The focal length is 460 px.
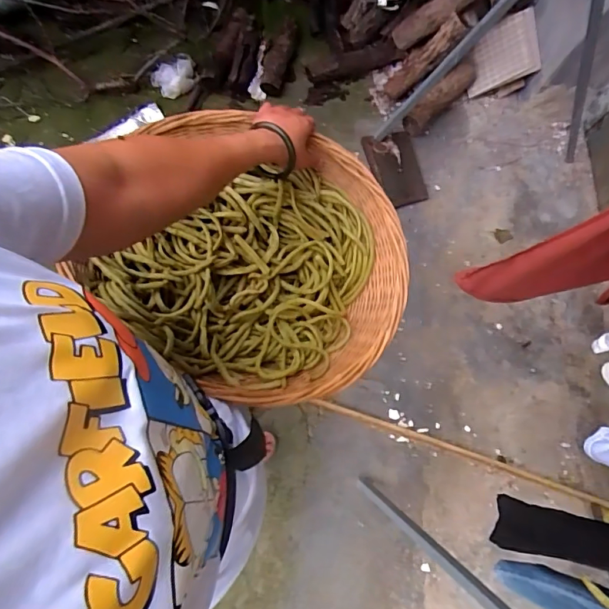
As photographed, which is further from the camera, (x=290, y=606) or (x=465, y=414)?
(x=465, y=414)

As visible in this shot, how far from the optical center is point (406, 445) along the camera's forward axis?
1456 mm

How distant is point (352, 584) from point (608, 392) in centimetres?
99.1

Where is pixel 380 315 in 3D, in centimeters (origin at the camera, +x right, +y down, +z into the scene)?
(10.4, 1.6, 63.9)

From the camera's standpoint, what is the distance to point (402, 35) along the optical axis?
1.710m

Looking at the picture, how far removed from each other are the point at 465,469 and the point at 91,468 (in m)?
1.417

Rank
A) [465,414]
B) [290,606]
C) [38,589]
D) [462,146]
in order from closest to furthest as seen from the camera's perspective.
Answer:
1. [38,589]
2. [290,606]
3. [465,414]
4. [462,146]

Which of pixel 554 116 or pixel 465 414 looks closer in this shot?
pixel 465 414

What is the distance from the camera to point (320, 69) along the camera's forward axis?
180.1 centimetres

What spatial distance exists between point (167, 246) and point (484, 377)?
4.001ft

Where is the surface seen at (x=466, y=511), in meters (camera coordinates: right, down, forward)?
(0.489, 0.624, 1.401)

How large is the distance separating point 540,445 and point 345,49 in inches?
63.33

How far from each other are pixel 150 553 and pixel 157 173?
30.3 cm

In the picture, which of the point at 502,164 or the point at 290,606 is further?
the point at 502,164

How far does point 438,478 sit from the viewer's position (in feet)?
4.665

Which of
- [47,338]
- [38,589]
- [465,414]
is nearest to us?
[38,589]

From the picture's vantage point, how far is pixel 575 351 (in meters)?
1.545

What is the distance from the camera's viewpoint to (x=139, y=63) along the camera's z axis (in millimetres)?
1827

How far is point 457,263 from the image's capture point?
163.5 cm

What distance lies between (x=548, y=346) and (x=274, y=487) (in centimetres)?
102.6

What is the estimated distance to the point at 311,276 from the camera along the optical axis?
68.0cm

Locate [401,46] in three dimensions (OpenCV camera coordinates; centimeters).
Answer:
(36.3, -96.8, 174.2)

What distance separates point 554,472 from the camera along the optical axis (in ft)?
4.737
